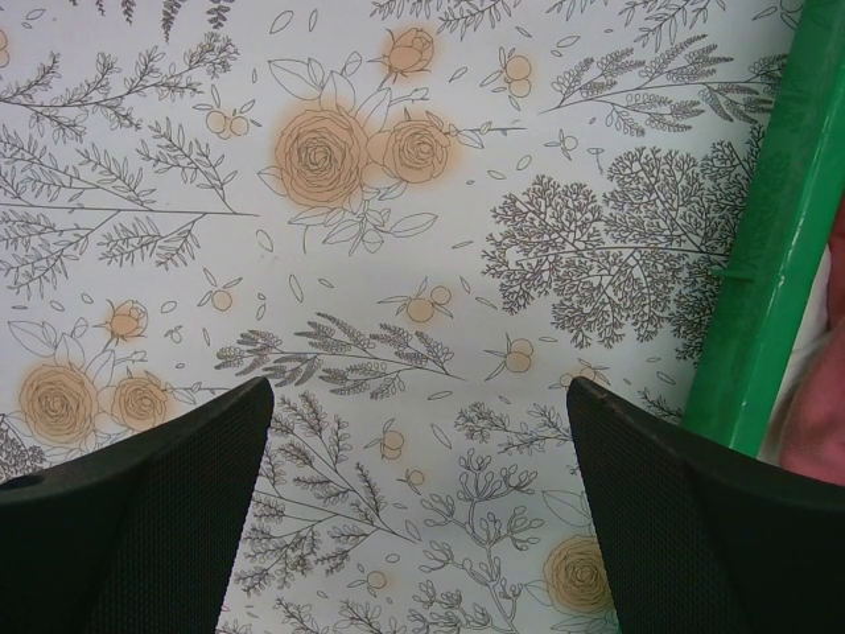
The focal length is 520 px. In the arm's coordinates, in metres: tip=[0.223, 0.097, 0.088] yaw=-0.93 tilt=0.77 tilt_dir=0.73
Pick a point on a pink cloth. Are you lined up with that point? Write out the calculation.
Pink cloth: at (813, 429)
Going straight down, the gripper lands at: (437, 348)
Gap right in the picture ≈ 0.128 m
Gap up in the picture ≈ -0.018 m
Picture right, in the arm's axes = (cos(yaw), sin(yaw)) = (cos(-0.93), sin(-0.93)) = (0.598, -0.802)
Picture up, in the arm's axes = (-sin(yaw), cos(yaw)) = (0.802, 0.598)
Move = gap right * picture right + gap up * picture up = 0.128 * (0.598, -0.802) + (-0.018) * (0.802, 0.598) = (0.062, -0.113) m
Goal = tip + move = (0.223, 0.097) + (0.062, -0.113) = (0.285, -0.016) m
Length of the move = sqrt(0.062^2 + (-0.113)^2) = 0.129 m
Lined up (within 0.02 m)? 0.129 >= 0.02, so no
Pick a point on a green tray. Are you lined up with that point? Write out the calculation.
Green tray: at (799, 177)
Going straight down, the gripper lands at: (437, 348)
Gap right in the picture ≈ 0.112 m
Gap up in the picture ≈ 0.061 m
Picture right, in the arm's axes = (cos(yaw), sin(yaw)) = (cos(-0.93), sin(-0.93)) = (0.598, -0.802)
Picture up, in the arm's axes = (-sin(yaw), cos(yaw)) = (0.802, 0.598)
Move = gap right * picture right + gap up * picture up = 0.112 * (0.598, -0.802) + 0.061 * (0.802, 0.598) = (0.116, -0.053) m
Goal = tip + move = (0.223, 0.097) + (0.116, -0.053) = (0.339, 0.044) m
Length of the move = sqrt(0.116^2 + (-0.053)^2) = 0.128 m
Lined up (within 0.02 m)? 0.128 >= 0.02, so no
